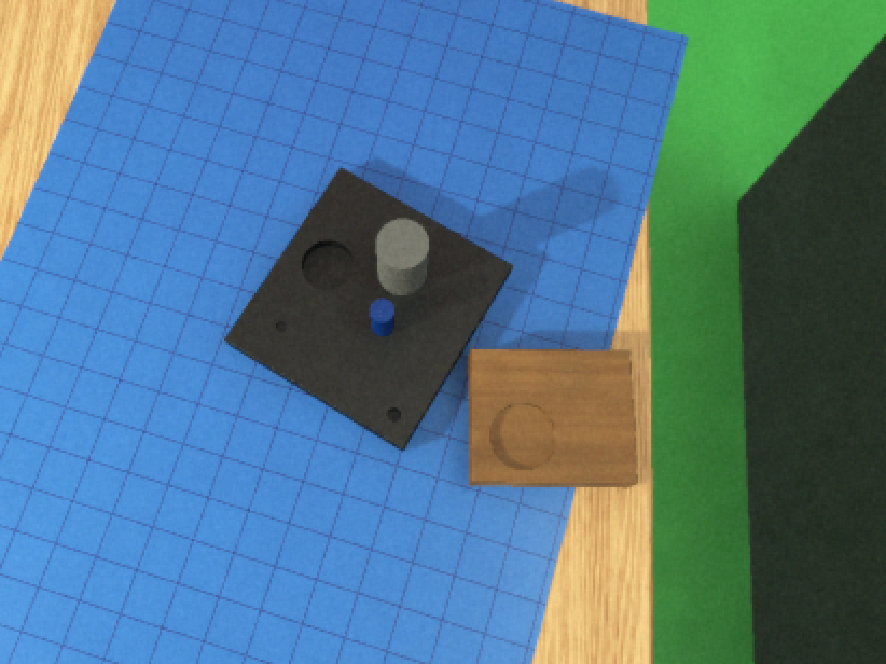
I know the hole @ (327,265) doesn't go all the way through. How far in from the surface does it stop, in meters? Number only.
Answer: 0.010
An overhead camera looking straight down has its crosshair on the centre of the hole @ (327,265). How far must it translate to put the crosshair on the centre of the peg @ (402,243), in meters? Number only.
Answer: 0.041
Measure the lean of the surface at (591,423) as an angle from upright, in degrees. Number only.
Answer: 90
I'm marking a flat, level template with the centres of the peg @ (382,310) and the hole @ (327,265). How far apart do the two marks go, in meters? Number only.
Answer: 0.046
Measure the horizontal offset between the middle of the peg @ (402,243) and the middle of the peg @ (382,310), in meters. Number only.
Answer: 0.032
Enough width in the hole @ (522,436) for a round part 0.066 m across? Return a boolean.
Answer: false
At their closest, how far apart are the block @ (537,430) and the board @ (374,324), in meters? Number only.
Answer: 0.004
